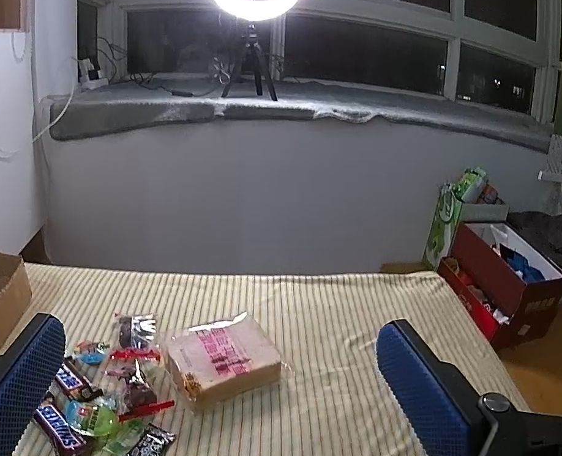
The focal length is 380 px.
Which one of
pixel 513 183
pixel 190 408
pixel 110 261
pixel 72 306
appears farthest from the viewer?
pixel 513 183

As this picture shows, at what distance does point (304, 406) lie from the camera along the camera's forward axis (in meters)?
0.340

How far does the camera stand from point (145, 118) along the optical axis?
805 mm

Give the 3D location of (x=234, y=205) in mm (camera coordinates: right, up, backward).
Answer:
(-116, 57, -936)

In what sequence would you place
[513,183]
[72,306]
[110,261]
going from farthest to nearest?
[513,183] → [110,261] → [72,306]

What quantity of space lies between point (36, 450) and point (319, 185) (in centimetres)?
83.0

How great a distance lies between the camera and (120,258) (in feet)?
3.141

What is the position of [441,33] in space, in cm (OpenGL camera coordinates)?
(79.5, 88.9, -149.6)

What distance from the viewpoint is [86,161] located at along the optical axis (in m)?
0.825

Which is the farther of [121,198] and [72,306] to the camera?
[121,198]

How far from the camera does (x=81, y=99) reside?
0.796 m

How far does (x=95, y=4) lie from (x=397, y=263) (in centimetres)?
141.1

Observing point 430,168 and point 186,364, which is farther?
point 430,168

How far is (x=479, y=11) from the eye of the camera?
1.463 metres

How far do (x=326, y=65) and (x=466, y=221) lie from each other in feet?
3.124

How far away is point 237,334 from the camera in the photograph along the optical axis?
1.229 ft

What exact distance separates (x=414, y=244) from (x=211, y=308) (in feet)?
2.582

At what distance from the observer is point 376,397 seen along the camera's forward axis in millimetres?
356

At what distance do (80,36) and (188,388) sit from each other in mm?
1280

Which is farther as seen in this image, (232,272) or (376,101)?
(376,101)

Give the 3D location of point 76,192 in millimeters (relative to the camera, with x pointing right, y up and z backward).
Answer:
(-517, 88, -856)

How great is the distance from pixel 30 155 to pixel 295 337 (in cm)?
76.0

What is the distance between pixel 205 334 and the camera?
0.364 m
